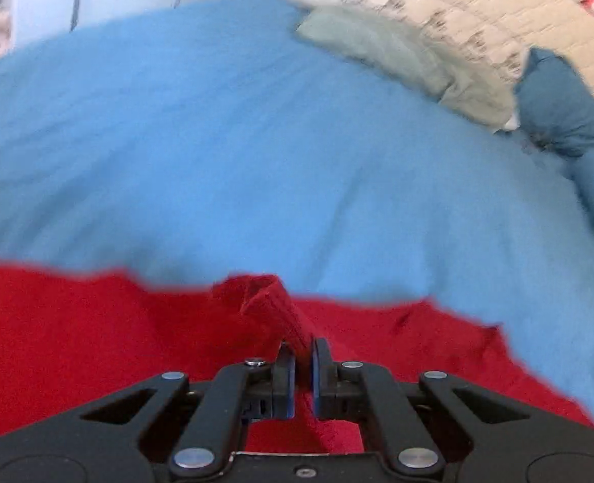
Give a pixel on a grey-green cloth, and its distance along the optical axis in centimeters. (387, 52), 86 cm
How much distance separates the camera from the spot at (37, 208)? Give it in centimeters. Round it. Just the number. 26
What's the depth of the blue bed sheet seen at (209, 138) in this frame? Give it in centimeters. Round it. Just the number. 40
